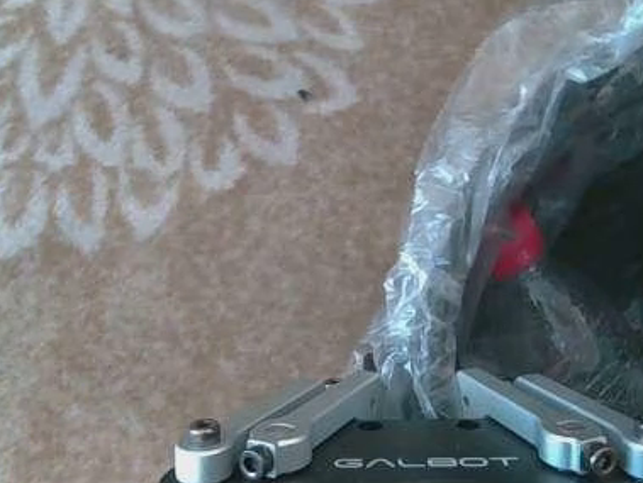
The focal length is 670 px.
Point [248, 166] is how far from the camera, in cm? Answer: 45.0
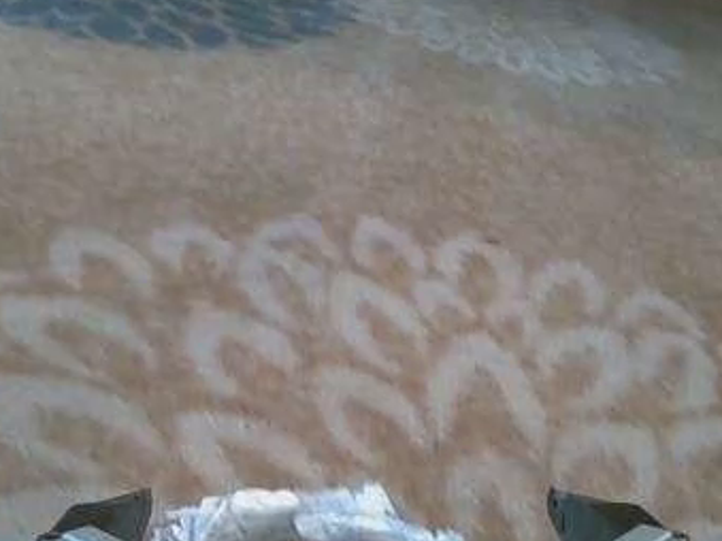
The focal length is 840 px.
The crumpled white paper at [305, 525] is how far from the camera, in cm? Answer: 21.8
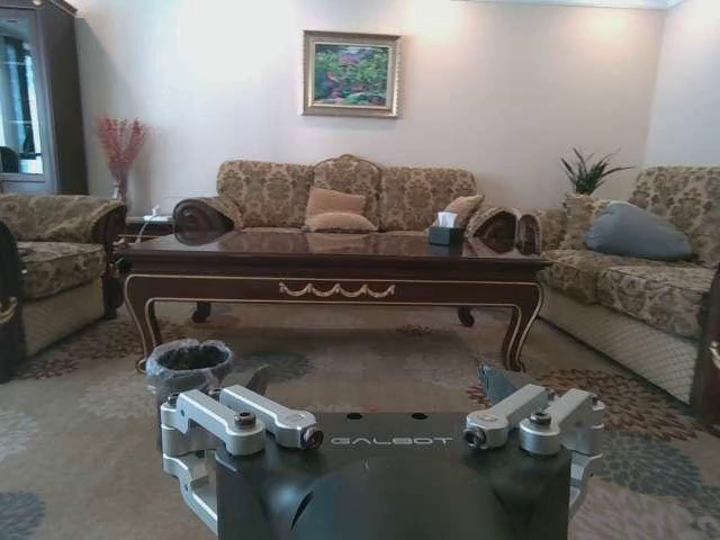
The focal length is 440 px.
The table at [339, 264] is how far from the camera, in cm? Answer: 173.8
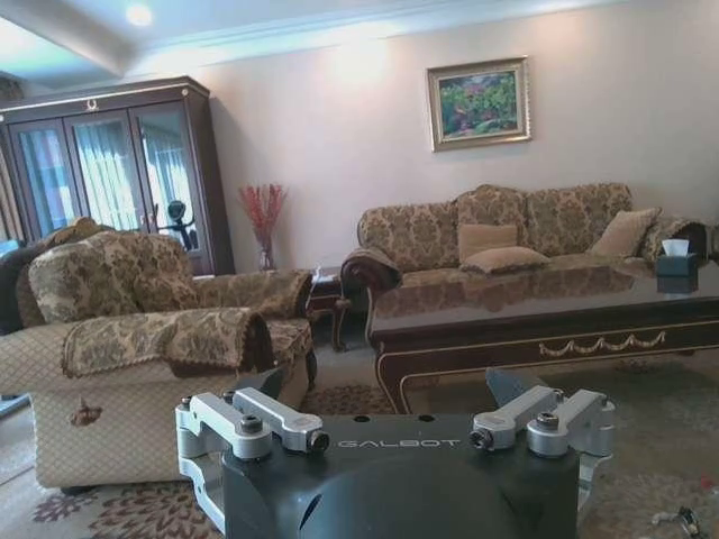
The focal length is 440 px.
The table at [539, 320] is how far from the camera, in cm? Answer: 161.5
